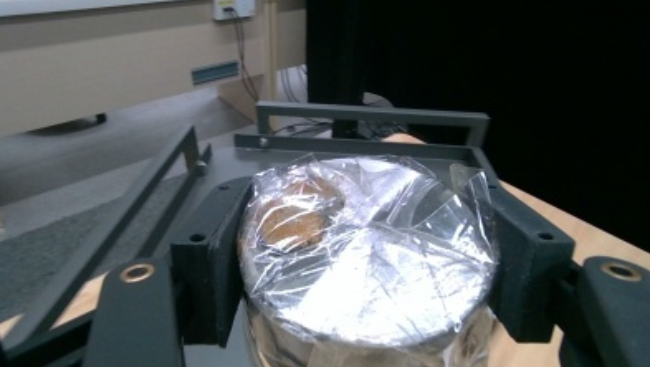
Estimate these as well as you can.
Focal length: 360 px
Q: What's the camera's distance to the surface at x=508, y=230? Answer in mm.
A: Roughly 78 mm.
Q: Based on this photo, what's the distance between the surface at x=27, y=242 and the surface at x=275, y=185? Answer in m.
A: Best guess: 1.618 m.
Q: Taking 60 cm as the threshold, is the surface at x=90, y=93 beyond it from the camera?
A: yes
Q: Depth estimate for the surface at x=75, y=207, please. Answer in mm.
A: The camera is 1428 mm from the surface at x=75, y=207.
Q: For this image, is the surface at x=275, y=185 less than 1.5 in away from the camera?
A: no
